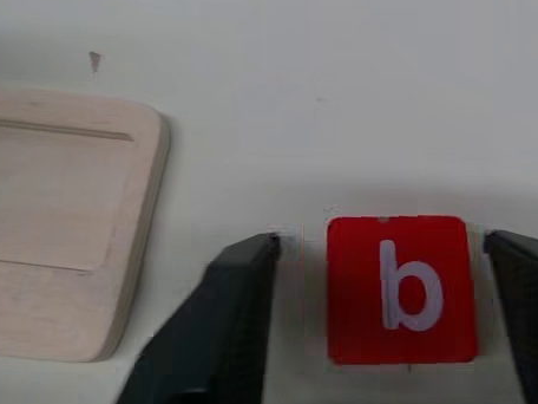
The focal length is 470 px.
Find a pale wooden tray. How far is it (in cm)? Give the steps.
Pixel: (52, 228)
Opposite edges: (44, 359), (69, 93)
Size in the image = √((69 - 44)² + (359 - 93)²) = 267 px
True size ≈ 6.2 cm
Distance from the camera = focal length × true size / size in the image = 470 × 6.2 / 267 = 10.9 cm
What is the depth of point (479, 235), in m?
0.11
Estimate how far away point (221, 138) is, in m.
0.12
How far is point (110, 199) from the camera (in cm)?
10.9
